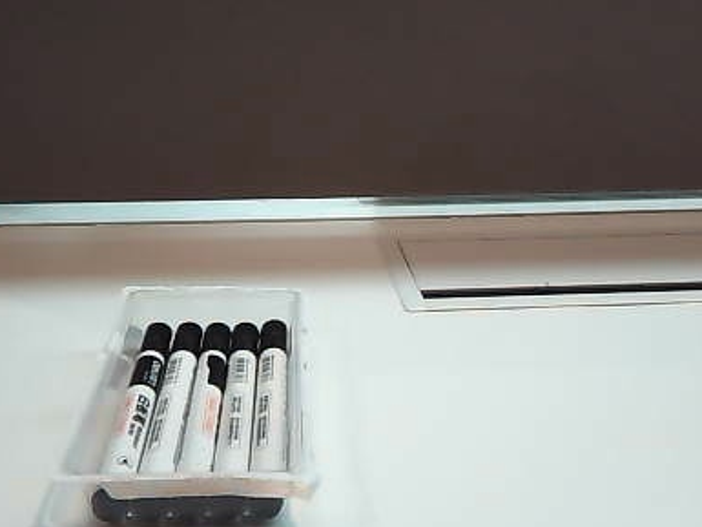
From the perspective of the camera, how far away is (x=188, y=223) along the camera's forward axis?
2.071 feet

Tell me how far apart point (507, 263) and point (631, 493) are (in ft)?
0.783

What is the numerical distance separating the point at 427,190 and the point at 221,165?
0.156 m

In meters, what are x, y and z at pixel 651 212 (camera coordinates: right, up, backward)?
(0.242, 0.041, -0.681)

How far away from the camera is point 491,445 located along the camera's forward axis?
15.43 inches

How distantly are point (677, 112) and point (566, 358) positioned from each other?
25.5 centimetres

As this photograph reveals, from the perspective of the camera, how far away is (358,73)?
1.900ft

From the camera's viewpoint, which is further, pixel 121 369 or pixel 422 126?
pixel 422 126

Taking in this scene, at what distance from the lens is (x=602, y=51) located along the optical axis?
593mm

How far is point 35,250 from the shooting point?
0.576 m

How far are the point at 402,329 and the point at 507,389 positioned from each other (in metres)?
0.080

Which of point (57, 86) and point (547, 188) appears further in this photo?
point (547, 188)

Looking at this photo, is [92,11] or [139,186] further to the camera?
[139,186]

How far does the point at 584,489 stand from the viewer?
36.6cm

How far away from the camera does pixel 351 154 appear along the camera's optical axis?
609 mm

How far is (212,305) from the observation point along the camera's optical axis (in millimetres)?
473

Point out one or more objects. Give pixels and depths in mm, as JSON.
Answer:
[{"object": "bare white desk", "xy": [591, 487], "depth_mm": 368}, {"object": "packaging box", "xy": [82, 480], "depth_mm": 314}, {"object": "brown partition", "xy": [320, 13], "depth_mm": 555}]

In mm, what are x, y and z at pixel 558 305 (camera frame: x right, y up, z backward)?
(131, -27, -526)
